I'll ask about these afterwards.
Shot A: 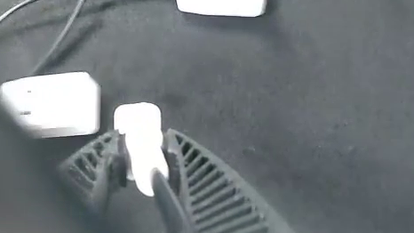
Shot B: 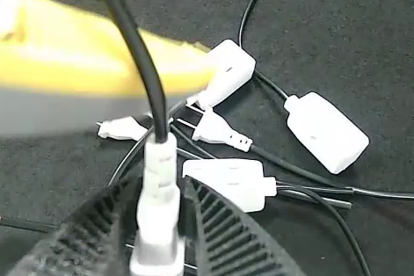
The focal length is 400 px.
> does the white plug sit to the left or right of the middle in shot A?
Left
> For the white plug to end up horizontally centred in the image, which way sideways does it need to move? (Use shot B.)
Left
